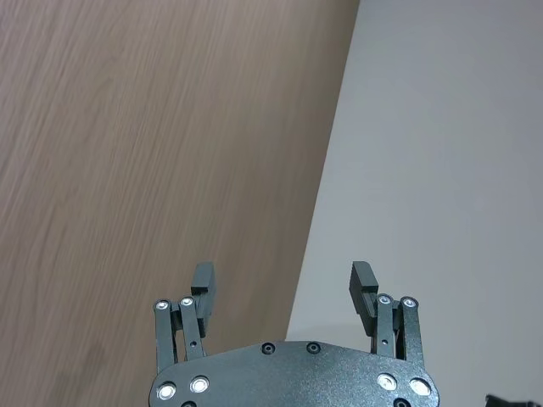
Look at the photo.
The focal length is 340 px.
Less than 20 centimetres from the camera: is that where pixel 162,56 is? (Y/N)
N
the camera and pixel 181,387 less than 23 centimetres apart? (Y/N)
Y
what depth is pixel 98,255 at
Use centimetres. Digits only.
24.9
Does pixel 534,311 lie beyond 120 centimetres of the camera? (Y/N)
N
